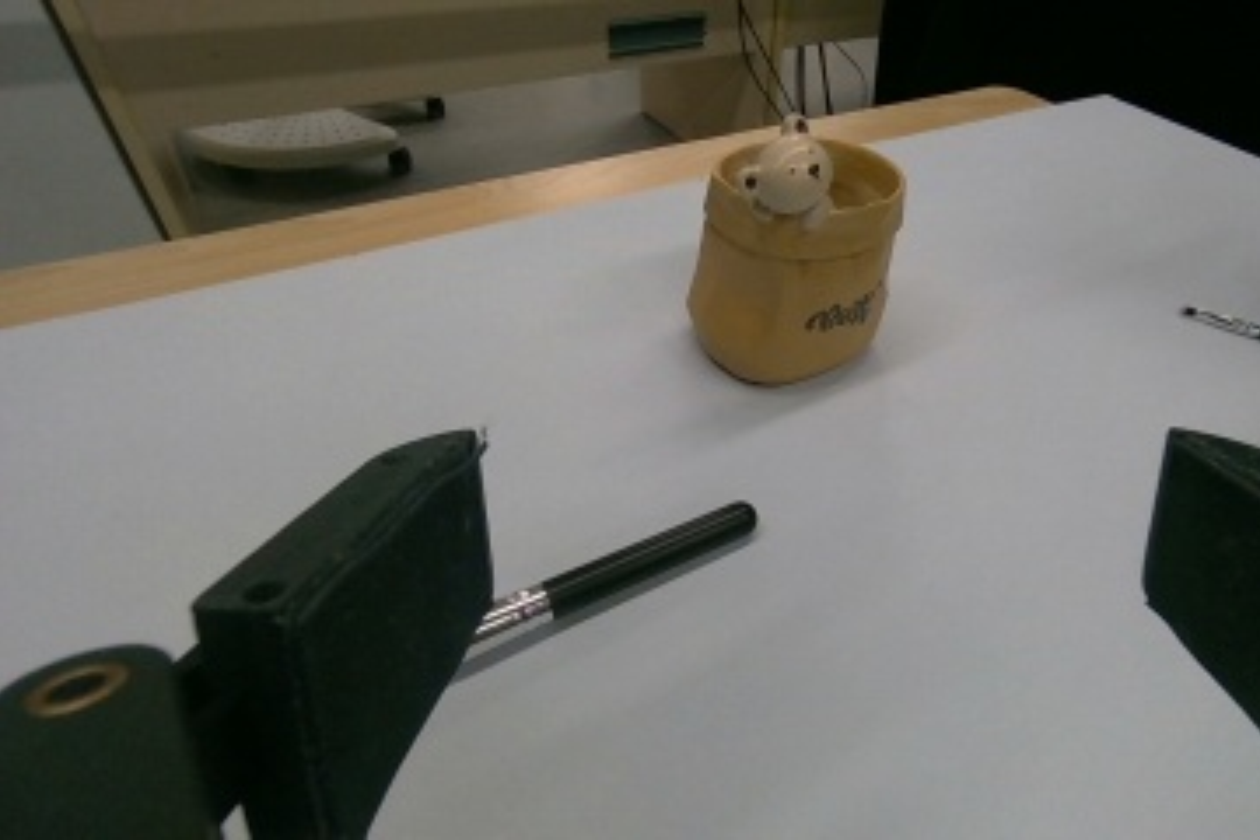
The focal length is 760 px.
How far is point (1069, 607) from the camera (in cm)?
24.3
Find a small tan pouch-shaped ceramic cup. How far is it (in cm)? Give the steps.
Position in the image: (796, 264)
Edge pixels: (767, 383), (818, 137)
Apparent size = sqrt((818 - 767)^2 + (383 - 137)^2) = 251 px
Actual size ≈ 9.7 cm
Depth = focal length * actual size / apparent size = 760 * 9.7 / 251 = 29.4 cm
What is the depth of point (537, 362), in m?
0.32
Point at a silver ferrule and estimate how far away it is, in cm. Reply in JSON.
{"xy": [516, 610], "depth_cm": 21.8}
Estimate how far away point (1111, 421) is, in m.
0.32
